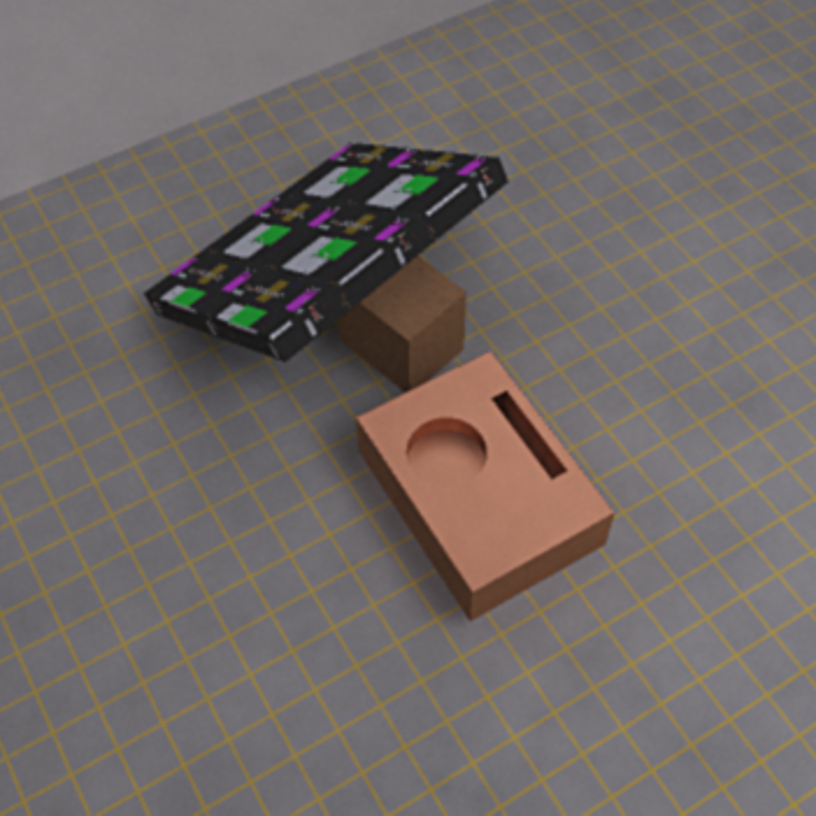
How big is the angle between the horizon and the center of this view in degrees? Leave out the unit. 57
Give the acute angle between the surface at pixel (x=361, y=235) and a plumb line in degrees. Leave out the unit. 59
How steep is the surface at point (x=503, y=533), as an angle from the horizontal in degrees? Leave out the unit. 0
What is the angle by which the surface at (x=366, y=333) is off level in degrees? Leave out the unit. 90
